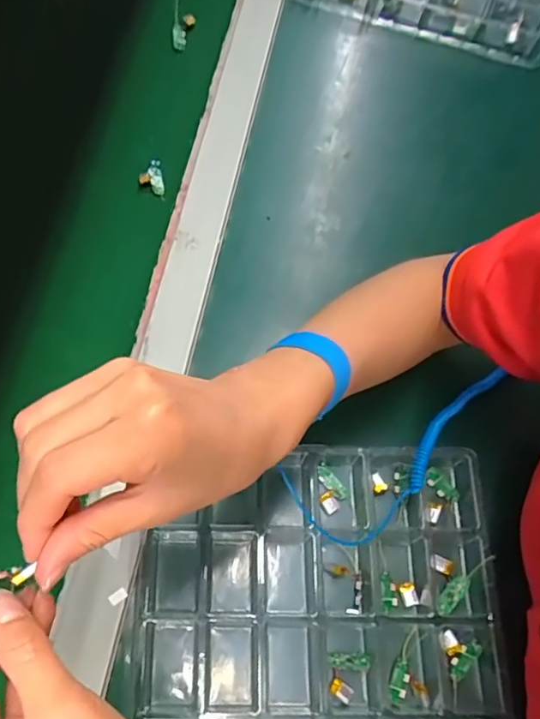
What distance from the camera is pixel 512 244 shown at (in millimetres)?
345

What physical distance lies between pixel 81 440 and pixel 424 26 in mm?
594

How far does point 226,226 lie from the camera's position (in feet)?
1.67

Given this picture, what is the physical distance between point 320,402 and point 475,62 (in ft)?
1.63

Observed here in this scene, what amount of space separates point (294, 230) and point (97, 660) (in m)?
0.38

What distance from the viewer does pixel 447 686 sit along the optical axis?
13.60 inches

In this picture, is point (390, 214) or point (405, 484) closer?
point (405, 484)

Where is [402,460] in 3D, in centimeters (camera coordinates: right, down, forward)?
(9.5, 7.7, 41.2)

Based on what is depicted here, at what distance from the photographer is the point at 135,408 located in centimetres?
20.6

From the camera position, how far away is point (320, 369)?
302mm

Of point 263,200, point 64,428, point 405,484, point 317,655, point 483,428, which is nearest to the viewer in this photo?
point 64,428

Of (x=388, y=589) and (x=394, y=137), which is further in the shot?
(x=394, y=137)

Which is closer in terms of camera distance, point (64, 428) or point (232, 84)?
point (64, 428)

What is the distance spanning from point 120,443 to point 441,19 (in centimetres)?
60.1

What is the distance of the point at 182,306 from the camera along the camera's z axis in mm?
482

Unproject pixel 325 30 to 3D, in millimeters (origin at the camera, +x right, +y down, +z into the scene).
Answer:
(52, -325, 643)

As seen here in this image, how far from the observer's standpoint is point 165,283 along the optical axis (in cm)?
48.2

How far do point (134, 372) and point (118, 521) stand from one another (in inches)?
2.43

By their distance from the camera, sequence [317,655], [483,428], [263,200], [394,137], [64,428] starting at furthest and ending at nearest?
[394,137], [263,200], [483,428], [317,655], [64,428]

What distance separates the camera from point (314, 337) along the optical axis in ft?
1.05

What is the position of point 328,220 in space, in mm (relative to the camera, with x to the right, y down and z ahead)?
(49, -114, 524)

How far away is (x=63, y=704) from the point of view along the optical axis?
185mm

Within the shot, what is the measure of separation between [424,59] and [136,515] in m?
0.58
